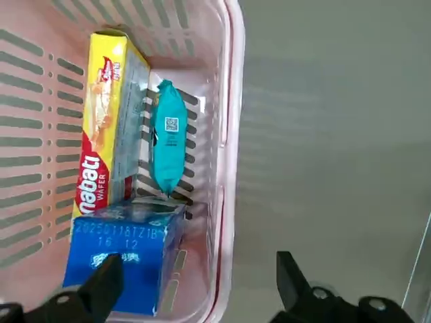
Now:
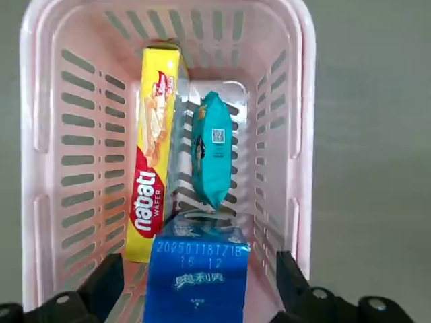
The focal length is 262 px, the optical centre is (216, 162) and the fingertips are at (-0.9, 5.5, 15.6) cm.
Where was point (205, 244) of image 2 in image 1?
[123, 225]
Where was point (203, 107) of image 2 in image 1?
[157, 95]
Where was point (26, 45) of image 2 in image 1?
out of view
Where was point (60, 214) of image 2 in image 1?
out of view
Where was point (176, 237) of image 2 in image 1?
[96, 218]
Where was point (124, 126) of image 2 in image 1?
[81, 112]
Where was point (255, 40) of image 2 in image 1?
[202, 30]
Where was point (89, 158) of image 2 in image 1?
[36, 141]
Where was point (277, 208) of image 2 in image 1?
[213, 196]
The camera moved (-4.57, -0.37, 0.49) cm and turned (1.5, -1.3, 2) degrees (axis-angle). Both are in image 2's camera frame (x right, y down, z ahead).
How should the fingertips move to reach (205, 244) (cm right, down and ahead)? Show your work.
In image 1: (123, 225)
Lens distortion: small
Corrected for the turn = (123, 225) rotated by (-1.5, 1.3, -2) degrees = (131, 235)
Shift in x = 131 − 205 = -74 px
Pixels from centre = 131 − 216 = -85 px
Depth = (focal length × move right − pixels from centre × move ahead) ÷ shift = (262 × (-4.57) − (-85) × 0.49) ÷ (-74) = (-1197.34 − (-41.65)) ÷ (-74) = -1155.69 ÷ (-74) = 15.6 cm
Right of the camera = (x − centre x) × depth ÷ focal length = (205 − 216) × 15.6 ÷ 262 = -0.7 cm
Down from the camera = (y − centre y) × depth ÷ focal length = (244 − 162) × 15.6 ÷ 262 = 4.9 cm
Offset = (right, down, depth) − fingertips = (-0.7, 4.9, 15.6) − (-0.9, 5.5, 15.6) = (0.2, -0.6, 0.0) cm
If I closed now, would that point be between the fingertips? yes
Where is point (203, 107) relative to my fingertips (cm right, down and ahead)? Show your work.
In image 1: (157, 95)
Lens distortion: small
Corrected for the turn = (157, 95) rotated by (-1.5, 1.3, -2) degrees = (161, 105)
Shift in x = 161 − 203 = -42 px
Pixels from centre = 161 − 216 = -55 px
Depth = (focal length × move right − pixels from centre × move ahead) ÷ shift = (262 × (-4.57) − (-55) × 0.49) ÷ (-42) = (-1197.34 − (-26.95)) ÷ (-42) = -1170.39 ÷ (-42) = 27.9 cm
Right of the camera = (x − centre x) × depth ÷ focal length = (203 − 216) × 27.9 ÷ 262 = -1.4 cm
Down from the camera = (y − centre y) × depth ÷ focal length = (107 − 162) × 27.9 ÷ 262 = -5.9 cm
Offset = (right, down, depth) − fingertips = (-1.4, -5.9, 27.9) − (-0.9, 5.5, 15.6) = (-0.5, -11.4, 12.3) cm
If I closed now, would that point be between the fingertips? no
